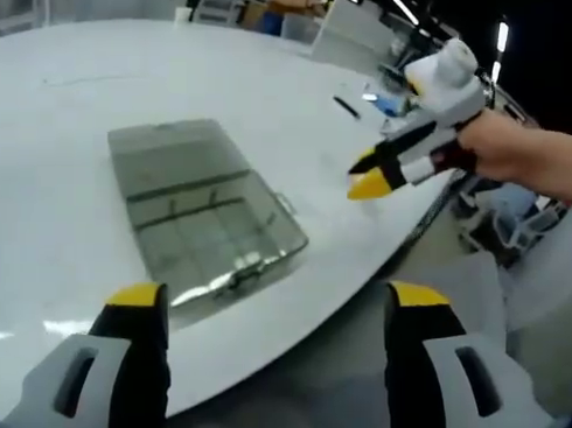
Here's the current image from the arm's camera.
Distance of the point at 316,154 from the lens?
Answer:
Approximately 18.7 in.
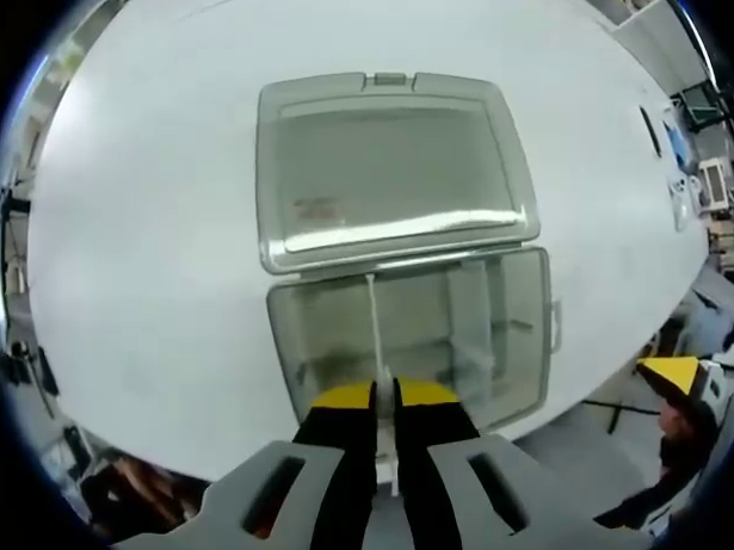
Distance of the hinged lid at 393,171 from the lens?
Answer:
Approximately 5.7 in.
